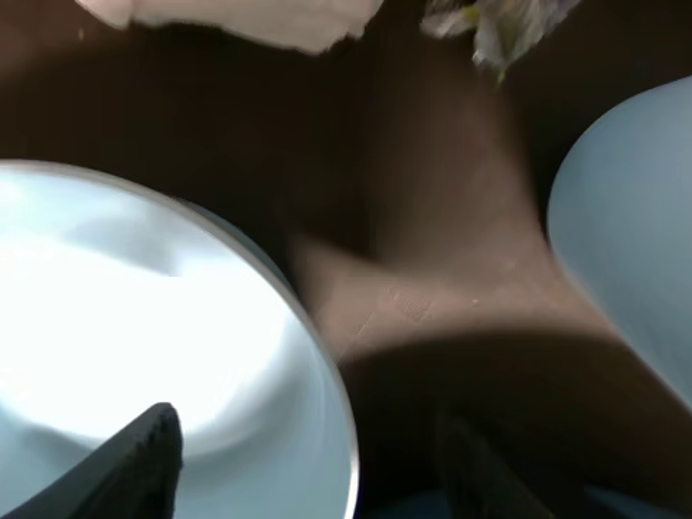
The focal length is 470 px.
Seen from the camera, point x=257, y=172 lies at a depth of 12.1 cm.
Point x=466, y=483 has a depth from the camera of 8.3 cm.
The depth of point x=193, y=325 is 12.4 cm.
From the viewpoint of this photo, point x=500, y=320 is 13.5 cm away.
The range from the camera to point x=139, y=127 is 11.7 cm.
The distance from the camera to point x=467, y=312 exceeds that to point x=160, y=49 by 2.1 cm.
